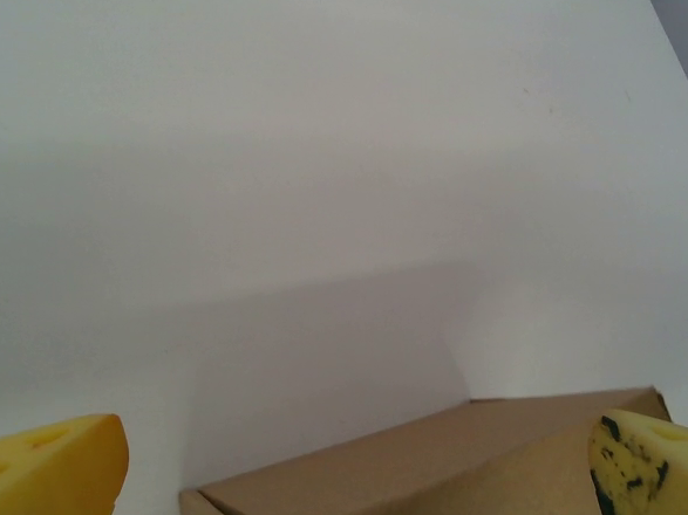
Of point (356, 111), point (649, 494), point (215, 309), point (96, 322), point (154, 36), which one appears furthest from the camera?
point (356, 111)

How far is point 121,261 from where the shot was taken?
0.188m

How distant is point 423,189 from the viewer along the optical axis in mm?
281

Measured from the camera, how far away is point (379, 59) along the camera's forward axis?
29.9 centimetres

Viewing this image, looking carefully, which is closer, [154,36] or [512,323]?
[154,36]

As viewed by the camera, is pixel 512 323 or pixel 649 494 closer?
pixel 649 494

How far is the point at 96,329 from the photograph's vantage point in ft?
0.577

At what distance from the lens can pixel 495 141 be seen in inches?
12.96

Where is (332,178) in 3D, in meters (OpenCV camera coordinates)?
(-0.006, -0.043, 0.251)

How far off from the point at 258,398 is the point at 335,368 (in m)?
0.040

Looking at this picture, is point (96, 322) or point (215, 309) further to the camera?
point (215, 309)

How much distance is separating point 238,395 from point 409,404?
8.7 cm

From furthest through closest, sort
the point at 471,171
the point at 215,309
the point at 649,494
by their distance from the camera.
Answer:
the point at 471,171
the point at 215,309
the point at 649,494

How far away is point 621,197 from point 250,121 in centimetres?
32.4

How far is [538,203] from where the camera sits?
0.331 metres

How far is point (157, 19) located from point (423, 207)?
17.3 cm

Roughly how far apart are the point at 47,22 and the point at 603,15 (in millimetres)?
517

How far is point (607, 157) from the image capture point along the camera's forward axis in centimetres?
39.8

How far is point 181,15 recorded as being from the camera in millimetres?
239

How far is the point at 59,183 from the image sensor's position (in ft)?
0.611

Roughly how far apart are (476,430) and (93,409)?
0.145 m

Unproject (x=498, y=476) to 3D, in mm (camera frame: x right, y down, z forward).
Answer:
(46, 65, 134)

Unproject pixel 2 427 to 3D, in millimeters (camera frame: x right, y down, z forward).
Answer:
(-115, 57, 154)
